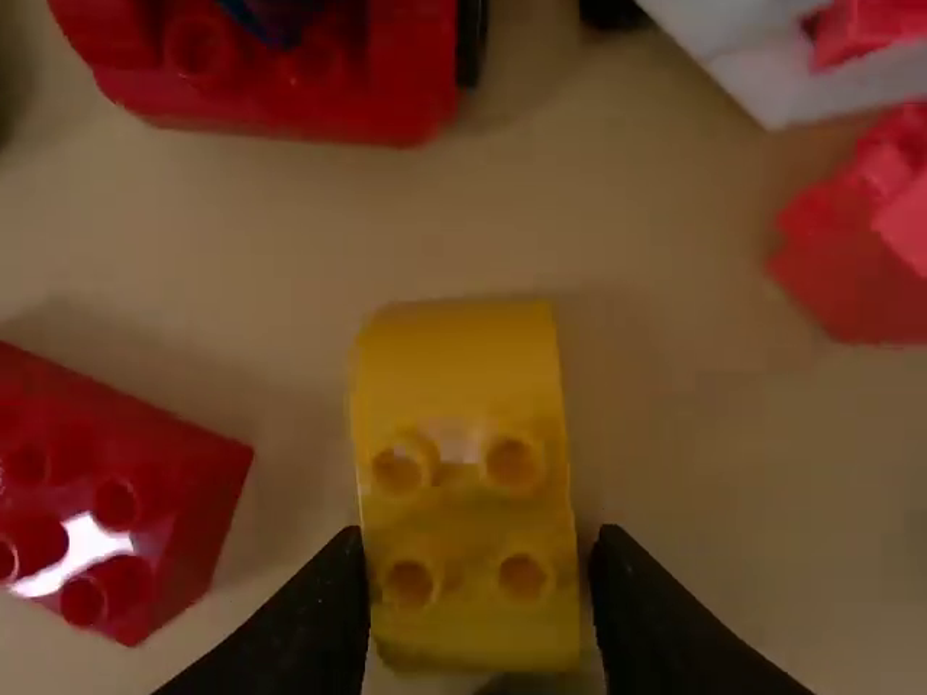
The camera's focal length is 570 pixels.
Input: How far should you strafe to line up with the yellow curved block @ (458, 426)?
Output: 0.3cm to the left
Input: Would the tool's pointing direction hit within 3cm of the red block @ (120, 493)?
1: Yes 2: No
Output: 2: No
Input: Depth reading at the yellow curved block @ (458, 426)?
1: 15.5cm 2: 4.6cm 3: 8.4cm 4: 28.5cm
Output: 3: 8.4cm
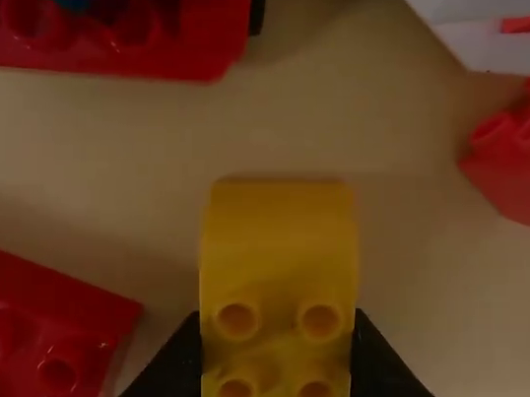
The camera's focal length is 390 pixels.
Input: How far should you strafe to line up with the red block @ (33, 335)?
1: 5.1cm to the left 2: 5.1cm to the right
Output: 1: 5.1cm to the left
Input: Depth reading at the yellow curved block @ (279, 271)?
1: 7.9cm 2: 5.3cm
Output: 1: 7.9cm
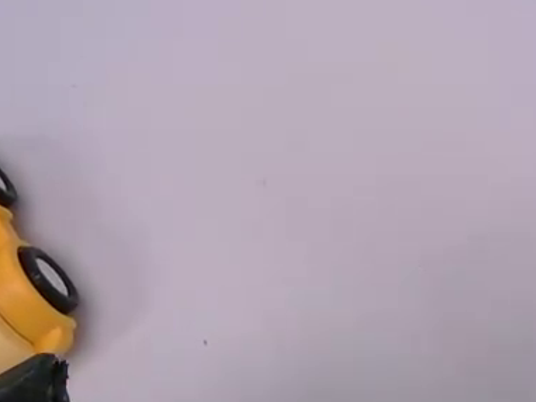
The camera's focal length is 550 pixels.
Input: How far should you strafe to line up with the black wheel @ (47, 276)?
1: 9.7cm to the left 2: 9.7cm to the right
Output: 1: 9.7cm to the left
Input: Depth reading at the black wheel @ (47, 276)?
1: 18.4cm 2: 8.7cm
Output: 1: 18.4cm
